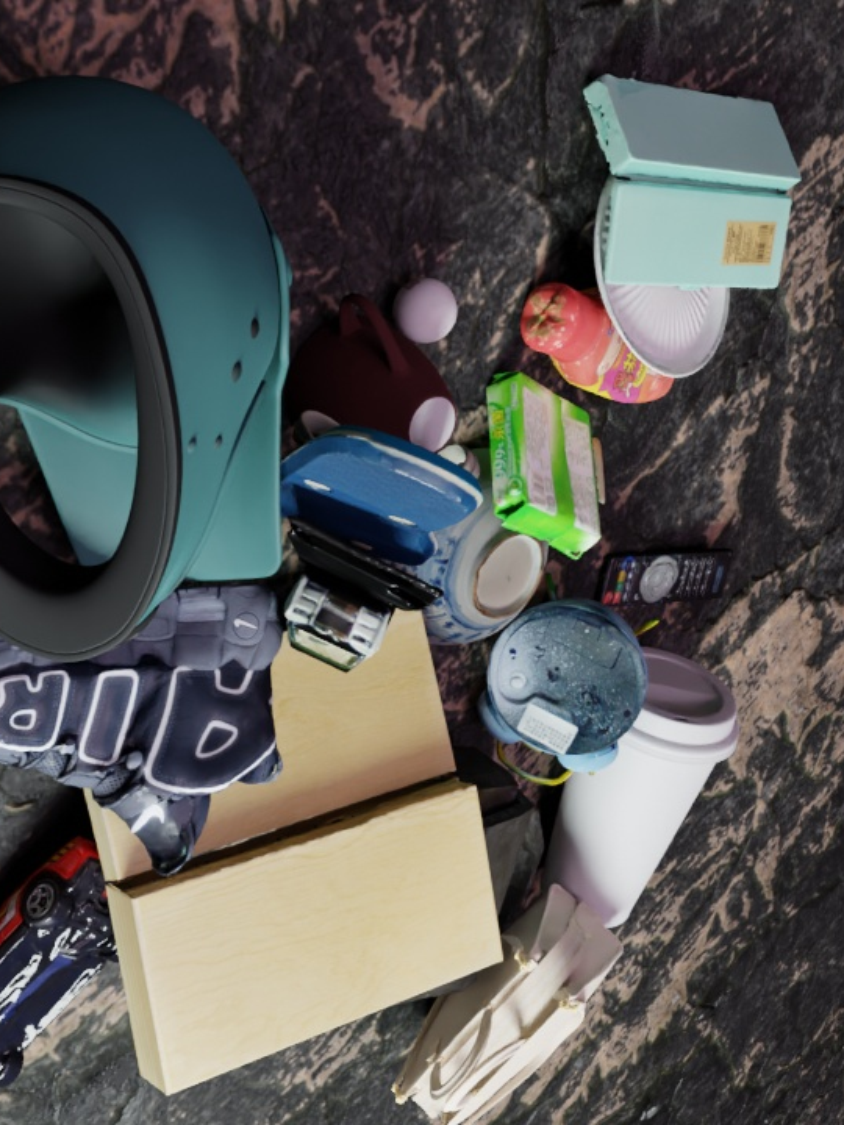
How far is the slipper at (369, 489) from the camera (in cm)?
79.4
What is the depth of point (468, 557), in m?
0.978
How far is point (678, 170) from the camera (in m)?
0.950
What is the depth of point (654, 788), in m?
1.123
